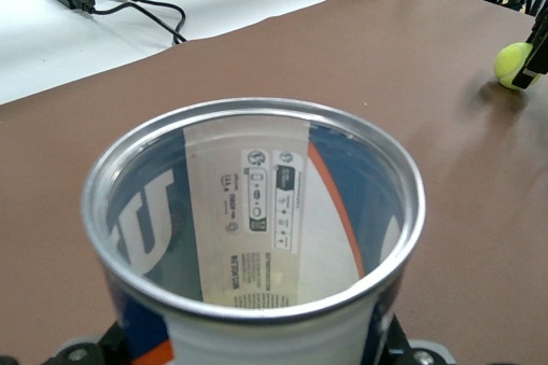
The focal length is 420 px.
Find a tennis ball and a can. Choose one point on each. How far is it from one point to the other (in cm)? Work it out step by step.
Tennis ball: pixel (509, 60), depth ≈ 60.7 cm
Can: pixel (254, 224), depth ≈ 16.6 cm
Offset in the image plane ≈ 38.1 cm
Depth offset = 60.7 - 16.6 = 44.1 cm
Straight-line distance = sqrt(offset in the image plane^2 + depth offset^2) = sqrt(38.1^2 + 44.1^2) = 58.3 cm
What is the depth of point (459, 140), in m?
0.507
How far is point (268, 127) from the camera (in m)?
0.147
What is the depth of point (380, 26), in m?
0.772
